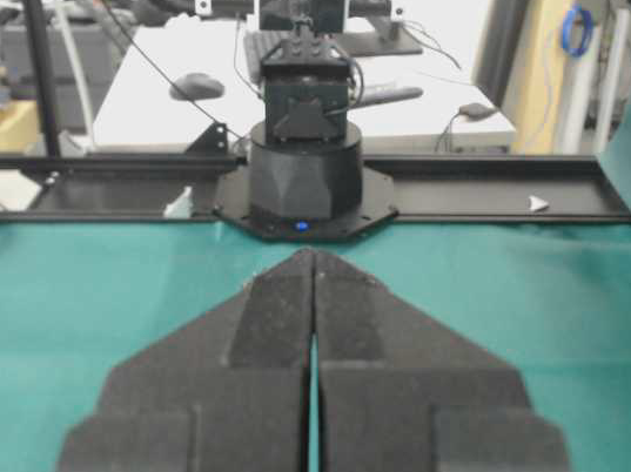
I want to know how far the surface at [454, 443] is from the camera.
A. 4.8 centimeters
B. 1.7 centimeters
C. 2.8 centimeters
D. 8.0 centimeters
D. 8.0 centimeters
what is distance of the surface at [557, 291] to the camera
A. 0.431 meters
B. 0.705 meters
B. 0.705 meters
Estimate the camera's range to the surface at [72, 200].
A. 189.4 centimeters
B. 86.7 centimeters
B. 86.7 centimeters
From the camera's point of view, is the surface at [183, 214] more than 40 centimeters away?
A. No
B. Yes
B. Yes
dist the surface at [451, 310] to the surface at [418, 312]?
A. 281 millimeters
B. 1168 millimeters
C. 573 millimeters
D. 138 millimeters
C. 573 millimeters
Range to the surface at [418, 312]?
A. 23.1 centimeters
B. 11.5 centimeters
B. 11.5 centimeters
